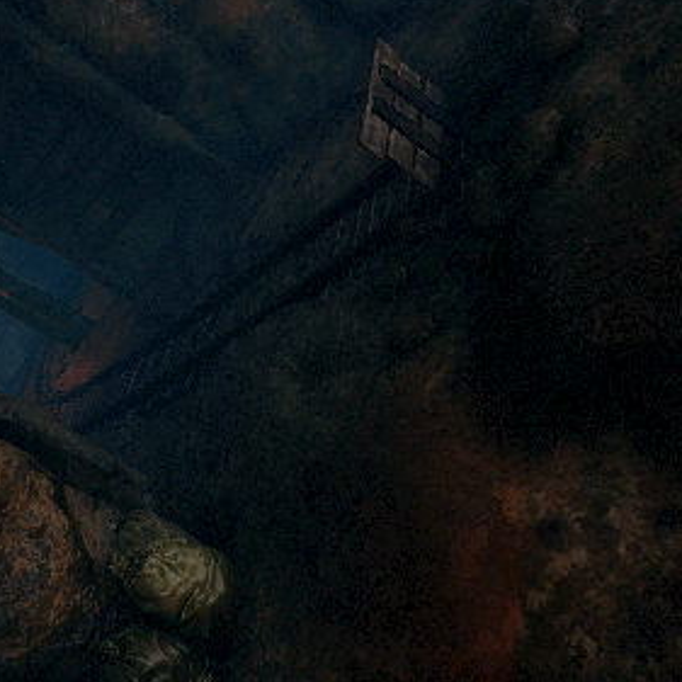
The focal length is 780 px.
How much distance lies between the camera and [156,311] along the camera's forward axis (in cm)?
927

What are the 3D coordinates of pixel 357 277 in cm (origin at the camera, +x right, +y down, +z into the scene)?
(8, -46, 556)

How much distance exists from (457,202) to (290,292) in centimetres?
165

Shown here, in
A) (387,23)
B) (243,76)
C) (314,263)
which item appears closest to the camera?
(314,263)

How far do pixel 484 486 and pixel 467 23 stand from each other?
13.9 feet

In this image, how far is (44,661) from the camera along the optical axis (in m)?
4.44

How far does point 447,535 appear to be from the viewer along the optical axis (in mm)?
3516

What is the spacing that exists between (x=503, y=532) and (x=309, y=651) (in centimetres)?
124

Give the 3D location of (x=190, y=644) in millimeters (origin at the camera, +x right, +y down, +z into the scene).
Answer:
(-889, 1698, 4517)

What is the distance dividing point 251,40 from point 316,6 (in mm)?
864

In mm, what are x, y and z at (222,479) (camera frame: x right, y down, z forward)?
(-868, 948, 5495)

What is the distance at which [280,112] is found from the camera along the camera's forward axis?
27.8 feet

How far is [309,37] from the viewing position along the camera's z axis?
8357 mm

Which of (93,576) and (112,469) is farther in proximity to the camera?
(112,469)

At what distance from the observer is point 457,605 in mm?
3336

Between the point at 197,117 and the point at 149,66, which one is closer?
the point at 149,66

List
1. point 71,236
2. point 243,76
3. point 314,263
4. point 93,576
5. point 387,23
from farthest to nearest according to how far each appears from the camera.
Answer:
point 71,236 > point 243,76 > point 387,23 > point 314,263 > point 93,576

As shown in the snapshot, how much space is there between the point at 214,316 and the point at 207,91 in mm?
2995

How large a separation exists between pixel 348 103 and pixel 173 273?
11.3 feet

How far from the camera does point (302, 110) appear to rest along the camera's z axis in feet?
27.4

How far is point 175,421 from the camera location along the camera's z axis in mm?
6958

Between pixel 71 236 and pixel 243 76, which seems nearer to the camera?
pixel 243 76

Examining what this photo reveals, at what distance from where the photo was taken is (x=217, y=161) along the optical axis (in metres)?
8.57
